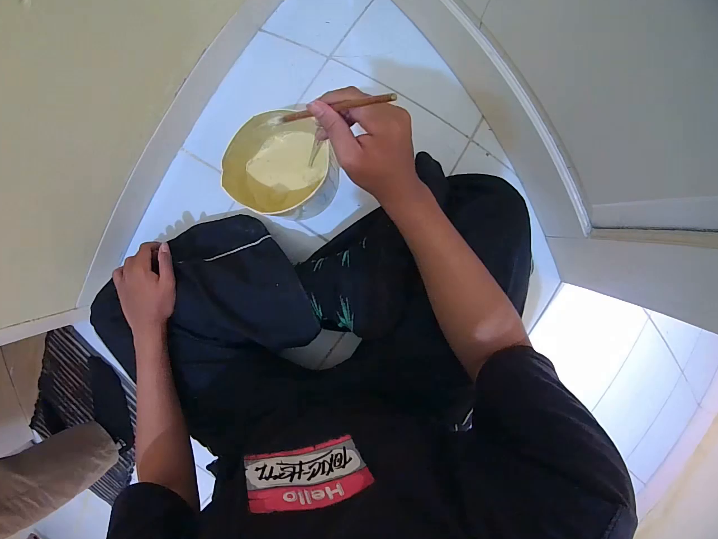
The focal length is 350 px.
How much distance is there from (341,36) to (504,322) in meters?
0.571

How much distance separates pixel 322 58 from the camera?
22.01 inches

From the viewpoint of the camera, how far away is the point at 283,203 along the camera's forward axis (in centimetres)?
54.1

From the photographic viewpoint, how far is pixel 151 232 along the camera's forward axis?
1.969 ft

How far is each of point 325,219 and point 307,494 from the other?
0.444 meters

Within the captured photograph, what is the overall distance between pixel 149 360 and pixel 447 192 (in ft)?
1.525

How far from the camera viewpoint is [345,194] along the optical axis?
0.596 metres

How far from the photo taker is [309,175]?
0.538 metres

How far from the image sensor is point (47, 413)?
0.651 meters

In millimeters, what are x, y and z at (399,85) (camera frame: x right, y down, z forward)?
(89, -335, 570)

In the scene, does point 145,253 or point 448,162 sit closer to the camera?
point 145,253

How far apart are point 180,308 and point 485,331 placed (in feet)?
1.341

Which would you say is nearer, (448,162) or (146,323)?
(146,323)

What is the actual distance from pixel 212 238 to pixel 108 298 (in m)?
0.211

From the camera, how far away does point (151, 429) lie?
0.359 m

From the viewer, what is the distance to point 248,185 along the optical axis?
537 millimetres

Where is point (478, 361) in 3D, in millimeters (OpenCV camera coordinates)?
(148, 108, 389)

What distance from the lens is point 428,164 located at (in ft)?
1.422

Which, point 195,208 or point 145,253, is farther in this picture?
point 195,208

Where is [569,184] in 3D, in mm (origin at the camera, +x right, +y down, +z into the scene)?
(324, -122, 435)

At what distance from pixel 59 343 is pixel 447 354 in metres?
0.910
